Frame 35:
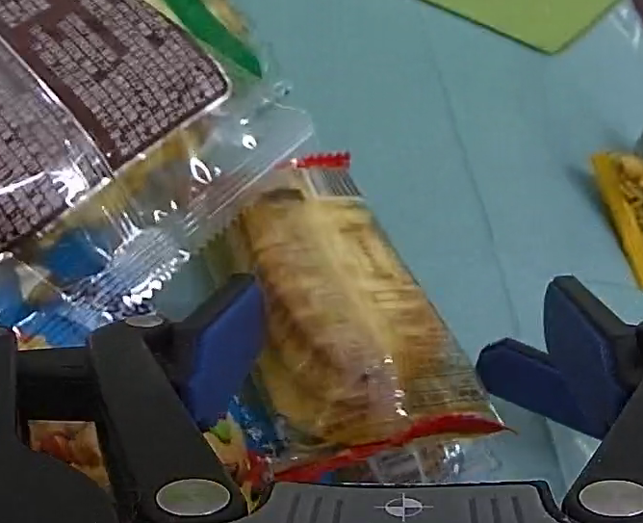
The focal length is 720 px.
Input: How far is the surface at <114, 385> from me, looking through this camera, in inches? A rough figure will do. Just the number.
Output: 3
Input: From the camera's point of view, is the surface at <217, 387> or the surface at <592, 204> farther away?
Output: surface at <592, 204>
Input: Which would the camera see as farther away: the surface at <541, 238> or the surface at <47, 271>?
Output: surface at <541, 238>
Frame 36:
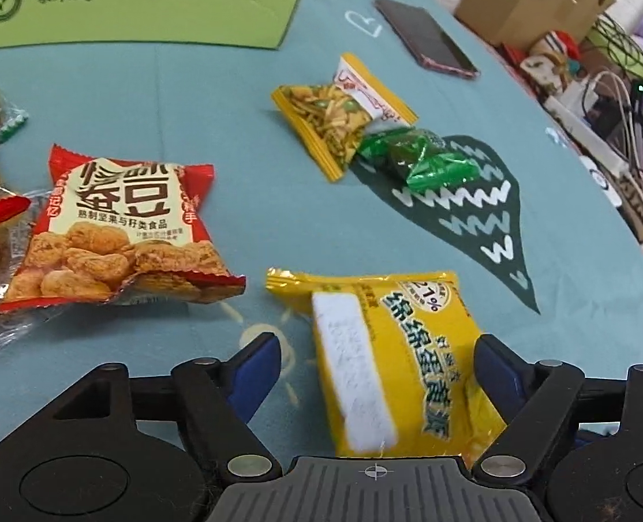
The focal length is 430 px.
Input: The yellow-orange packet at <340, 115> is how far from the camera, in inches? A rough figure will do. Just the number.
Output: 9
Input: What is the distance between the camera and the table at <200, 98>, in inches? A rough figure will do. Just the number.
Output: 10
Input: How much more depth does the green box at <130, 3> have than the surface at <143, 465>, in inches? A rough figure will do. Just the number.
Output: 7
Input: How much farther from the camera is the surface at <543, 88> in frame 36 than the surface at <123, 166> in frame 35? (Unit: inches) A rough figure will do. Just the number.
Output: 21
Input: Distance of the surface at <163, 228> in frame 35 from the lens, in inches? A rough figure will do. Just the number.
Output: 6
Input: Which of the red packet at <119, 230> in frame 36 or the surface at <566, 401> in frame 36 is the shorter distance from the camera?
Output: surface at <566, 401> in frame 36
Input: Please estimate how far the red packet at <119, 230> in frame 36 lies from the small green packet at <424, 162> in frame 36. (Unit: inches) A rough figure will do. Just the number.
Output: 7
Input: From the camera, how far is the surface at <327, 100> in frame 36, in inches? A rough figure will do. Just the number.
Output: 9
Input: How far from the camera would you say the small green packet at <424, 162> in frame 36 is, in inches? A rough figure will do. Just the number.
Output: 9
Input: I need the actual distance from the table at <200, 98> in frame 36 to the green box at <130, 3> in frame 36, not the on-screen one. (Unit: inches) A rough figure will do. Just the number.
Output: 4
